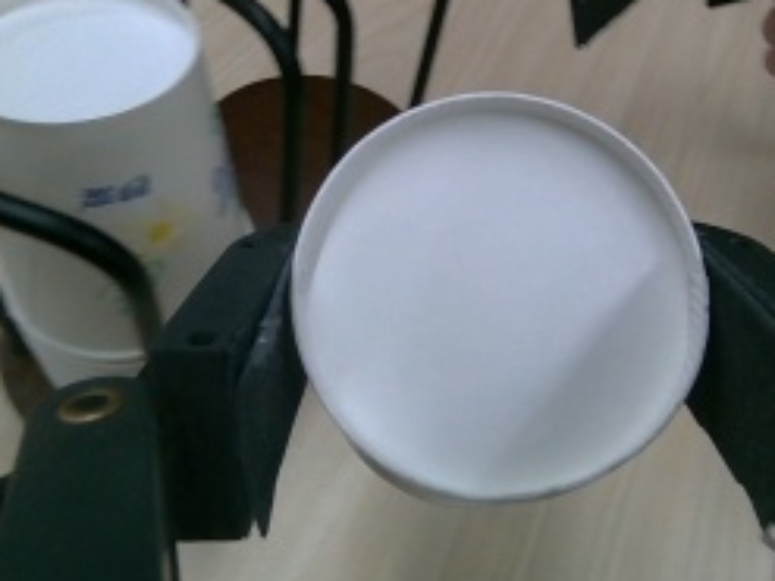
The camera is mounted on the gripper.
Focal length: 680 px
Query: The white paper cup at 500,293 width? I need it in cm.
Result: ~5.0 centimeters
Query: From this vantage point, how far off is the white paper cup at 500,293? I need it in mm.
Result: ~84 millimeters
